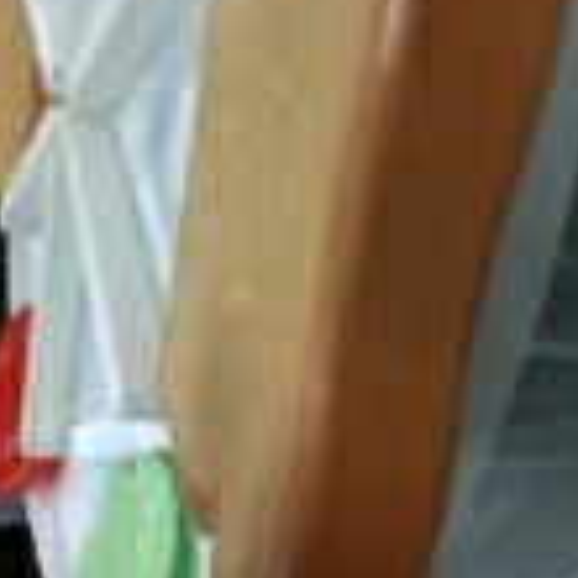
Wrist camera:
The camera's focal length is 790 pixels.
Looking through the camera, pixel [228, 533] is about 0.08 metres away.
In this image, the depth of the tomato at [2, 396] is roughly 0.27 metres.
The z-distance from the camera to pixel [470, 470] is 0.09 metres.
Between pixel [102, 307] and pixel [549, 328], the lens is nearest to pixel [549, 328].
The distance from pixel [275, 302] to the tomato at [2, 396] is 0.23 metres.
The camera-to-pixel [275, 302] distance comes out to 0.07 metres.
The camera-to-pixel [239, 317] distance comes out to 0.08 metres.
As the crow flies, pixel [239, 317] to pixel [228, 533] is 0.02 metres.
